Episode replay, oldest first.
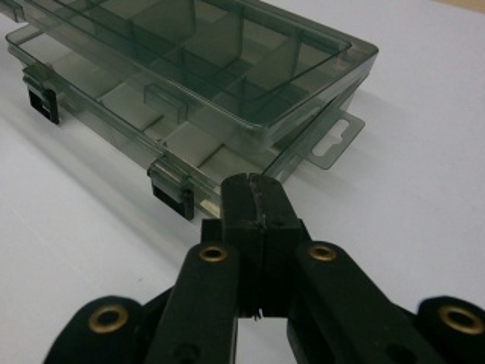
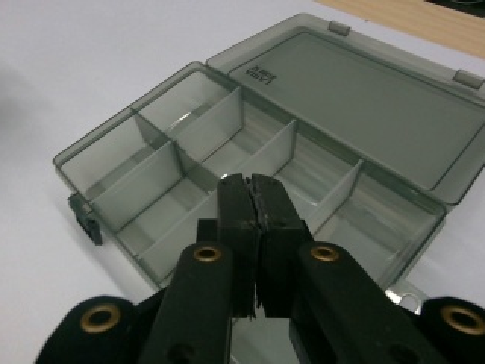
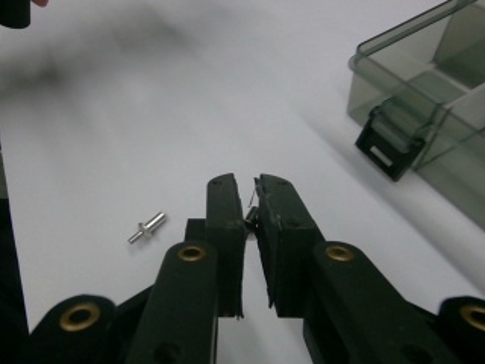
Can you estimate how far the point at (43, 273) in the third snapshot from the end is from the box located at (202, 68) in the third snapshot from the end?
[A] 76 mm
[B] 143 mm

B

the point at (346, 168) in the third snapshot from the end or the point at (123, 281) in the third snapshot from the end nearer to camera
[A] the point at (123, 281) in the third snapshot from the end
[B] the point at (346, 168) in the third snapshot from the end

A

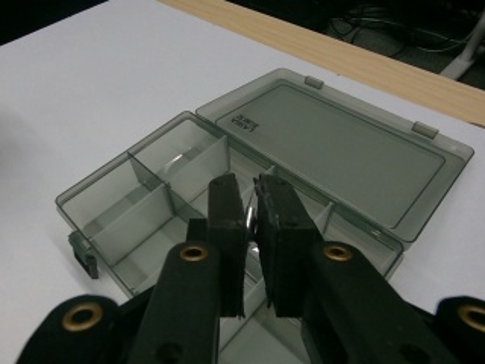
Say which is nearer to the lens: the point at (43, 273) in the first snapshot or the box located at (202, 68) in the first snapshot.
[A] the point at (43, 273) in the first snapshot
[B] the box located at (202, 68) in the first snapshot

A

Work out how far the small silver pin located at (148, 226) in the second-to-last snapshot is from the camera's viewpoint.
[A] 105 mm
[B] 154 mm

B

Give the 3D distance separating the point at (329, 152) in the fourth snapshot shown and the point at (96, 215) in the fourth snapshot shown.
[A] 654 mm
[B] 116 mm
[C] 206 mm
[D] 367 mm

C

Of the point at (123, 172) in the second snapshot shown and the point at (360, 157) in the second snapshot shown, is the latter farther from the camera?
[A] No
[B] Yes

A

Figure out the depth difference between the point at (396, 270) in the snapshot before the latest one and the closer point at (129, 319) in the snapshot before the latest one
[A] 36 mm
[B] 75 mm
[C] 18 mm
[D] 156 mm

B

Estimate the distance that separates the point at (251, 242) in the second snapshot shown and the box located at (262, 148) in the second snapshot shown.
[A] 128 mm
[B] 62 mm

A

